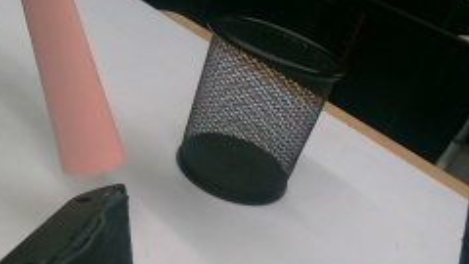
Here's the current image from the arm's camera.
### Does the width of the cup at (270,77) exceed 30 mm?
Options: Yes | No
Yes

### Roughly how long would you say the cup at (270,77) is?
Options: 125 mm | 465 mm | 241 mm
125 mm

### If I'm looking through this camera, how far away is the cup at (270,77)?
Options: 57 mm | 480 mm | 116 mm | 236 mm
236 mm

### What's the range from the camera to the pink handle at (90,151)?
Options: 379 mm | 211 mm | 117 mm
211 mm

